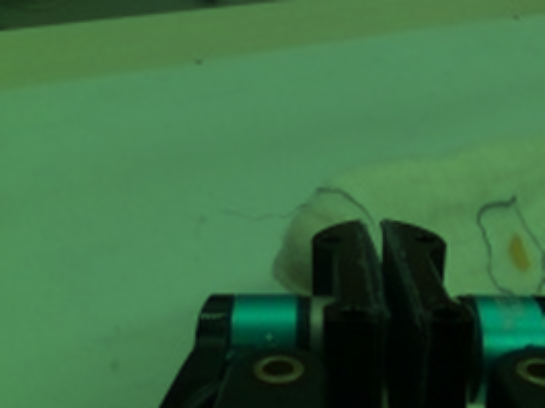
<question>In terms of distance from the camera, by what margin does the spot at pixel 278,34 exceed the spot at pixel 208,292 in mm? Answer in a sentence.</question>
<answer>The range offset of the spot at pixel 278,34 beyond the spot at pixel 208,292 is 122mm.</answer>
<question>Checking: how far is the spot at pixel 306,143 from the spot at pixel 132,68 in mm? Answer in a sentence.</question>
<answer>The straight-line distance between the spot at pixel 306,143 and the spot at pixel 132,68 is 90mm.</answer>
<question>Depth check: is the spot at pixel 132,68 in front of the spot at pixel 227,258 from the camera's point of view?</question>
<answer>no</answer>
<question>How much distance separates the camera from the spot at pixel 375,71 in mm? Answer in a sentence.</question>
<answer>The spot at pixel 375,71 appears at a camera distance of 299mm.</answer>
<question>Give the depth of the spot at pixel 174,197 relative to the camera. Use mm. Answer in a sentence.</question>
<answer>The spot at pixel 174,197 appears at a camera distance of 223mm.</answer>
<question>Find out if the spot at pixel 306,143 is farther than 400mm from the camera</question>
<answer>no</answer>
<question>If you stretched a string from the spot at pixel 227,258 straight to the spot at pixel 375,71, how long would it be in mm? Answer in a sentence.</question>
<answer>The segment joining the spot at pixel 227,258 and the spot at pixel 375,71 has a length of 142mm.</answer>
